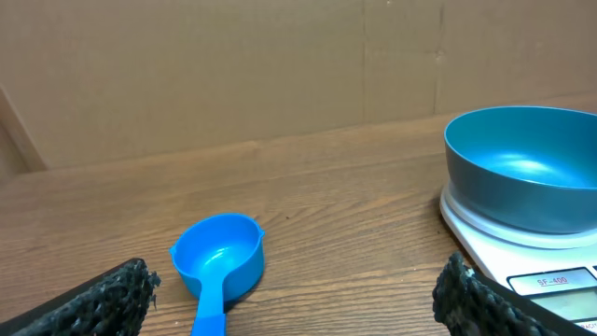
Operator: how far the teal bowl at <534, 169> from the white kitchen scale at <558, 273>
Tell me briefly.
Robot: approx 13.6 centimetres
